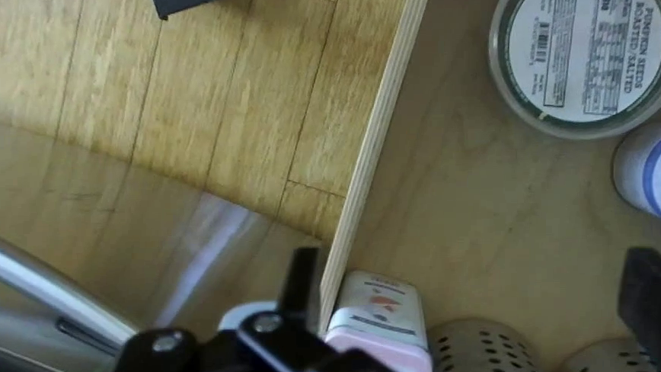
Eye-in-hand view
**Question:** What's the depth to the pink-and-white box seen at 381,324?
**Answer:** Somewhere near 34 cm.

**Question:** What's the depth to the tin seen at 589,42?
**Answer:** Somewhere near 34 cm.

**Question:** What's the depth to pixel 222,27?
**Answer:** Somewhere near 98 cm.

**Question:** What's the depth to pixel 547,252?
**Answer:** Somewhere near 42 cm.

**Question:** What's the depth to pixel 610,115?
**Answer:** Somewhere near 35 cm.

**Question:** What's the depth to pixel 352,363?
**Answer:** Somewhere near 9 cm.

